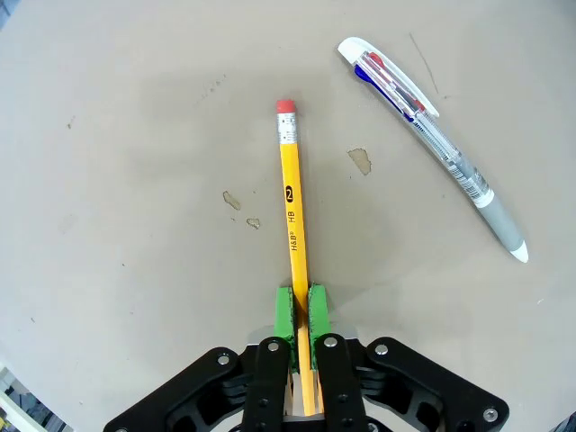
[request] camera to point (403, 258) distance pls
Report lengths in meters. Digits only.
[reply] 0.149
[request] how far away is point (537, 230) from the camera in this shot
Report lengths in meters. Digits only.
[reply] 0.140
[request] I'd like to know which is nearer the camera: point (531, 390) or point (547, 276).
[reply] point (547, 276)
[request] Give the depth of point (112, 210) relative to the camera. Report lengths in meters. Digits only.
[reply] 0.146
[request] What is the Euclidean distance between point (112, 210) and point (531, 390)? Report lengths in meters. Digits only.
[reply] 0.328
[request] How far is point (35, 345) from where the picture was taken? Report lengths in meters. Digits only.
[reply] 0.190
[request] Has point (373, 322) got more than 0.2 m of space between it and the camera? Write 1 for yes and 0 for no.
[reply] 0
